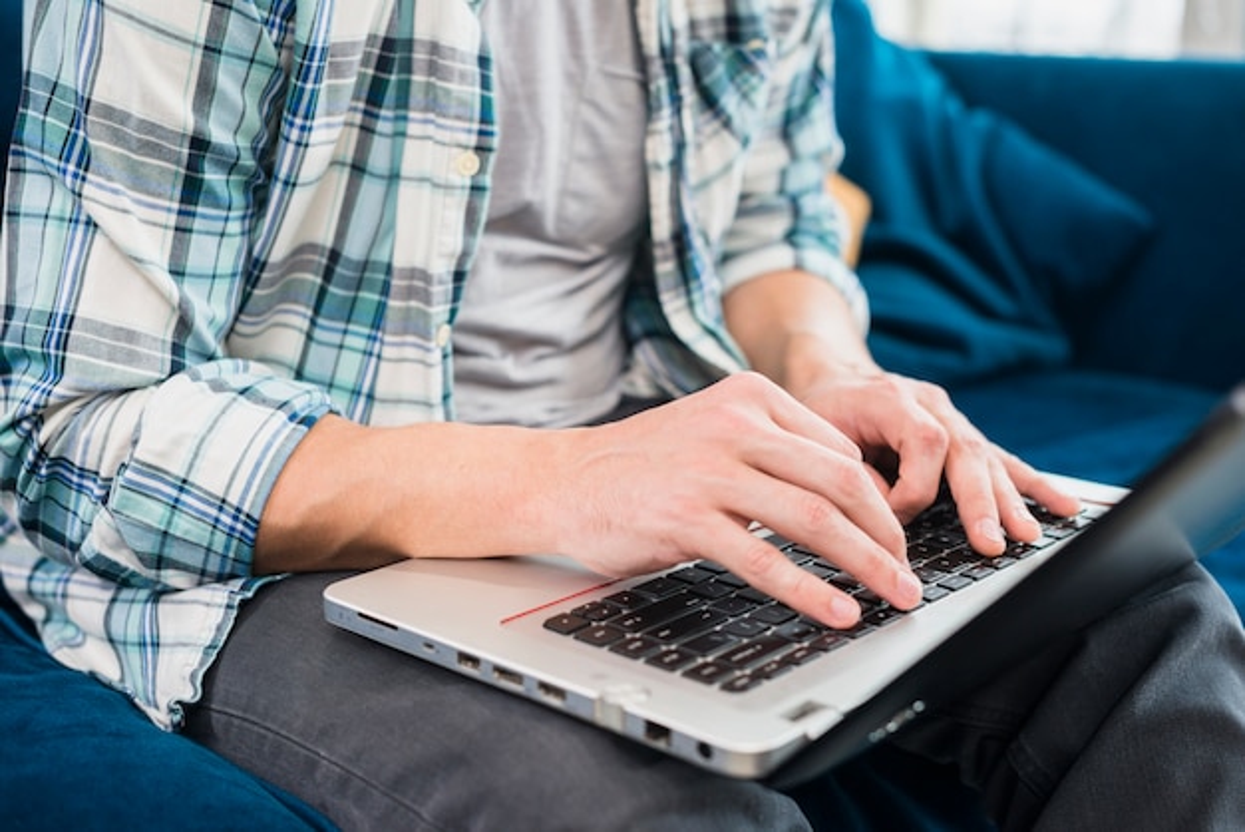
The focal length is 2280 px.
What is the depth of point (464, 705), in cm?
109.8
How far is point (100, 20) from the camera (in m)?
1.19
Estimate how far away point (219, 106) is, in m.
1.22
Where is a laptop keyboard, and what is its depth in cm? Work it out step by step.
Location: (764, 627)
Edges: (545, 627), (1090, 520)
Size in the image = √((1090 − 545)² + (627 − 520)²) = 555 px
Physical size ≈ 27.0 cm
Depth = focal length × physical size / size in the image = 2280 × 27.0 / 555 = 110.9 cm
